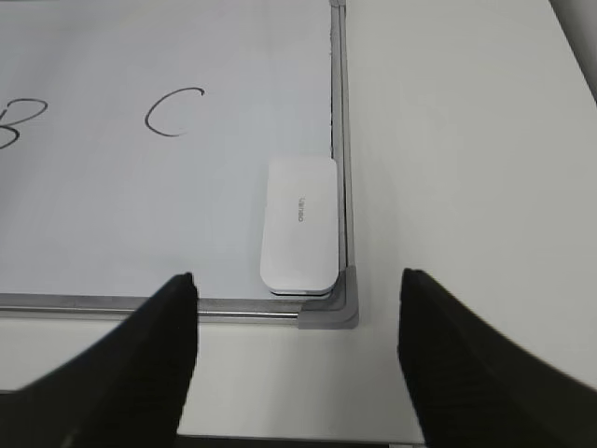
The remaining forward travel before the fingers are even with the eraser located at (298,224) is 241 mm.
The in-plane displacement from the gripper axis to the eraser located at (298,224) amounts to 7 mm to the right and 98 mm down.
